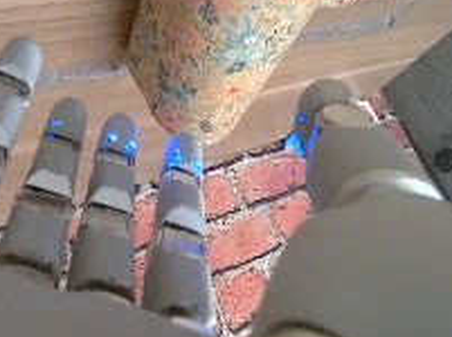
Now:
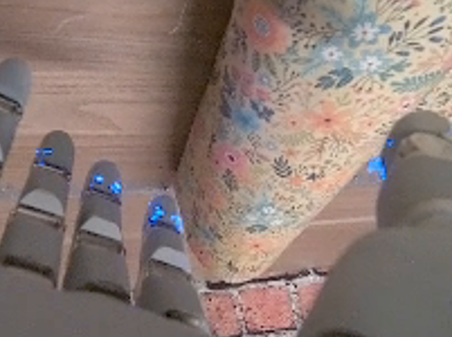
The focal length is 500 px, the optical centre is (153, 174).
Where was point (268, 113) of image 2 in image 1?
out of view
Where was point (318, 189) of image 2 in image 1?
[302, 3]
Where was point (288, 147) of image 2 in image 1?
out of view
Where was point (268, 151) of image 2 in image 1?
out of view
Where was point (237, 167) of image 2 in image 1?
out of view
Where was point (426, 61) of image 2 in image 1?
out of view
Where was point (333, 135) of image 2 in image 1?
out of view
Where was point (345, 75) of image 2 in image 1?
out of view
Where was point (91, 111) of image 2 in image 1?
out of view
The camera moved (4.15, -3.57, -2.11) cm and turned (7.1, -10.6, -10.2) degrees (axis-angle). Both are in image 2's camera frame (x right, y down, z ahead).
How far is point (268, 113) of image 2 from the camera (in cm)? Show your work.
Same point in image 1: out of view, so can't triangulate
Depth ≈ 20.9 cm
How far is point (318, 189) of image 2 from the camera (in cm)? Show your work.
Same point in image 1: (302, 3)
Lens distortion: small, but non-square pixels can throw off triangulation
Depth ≈ 24.8 cm
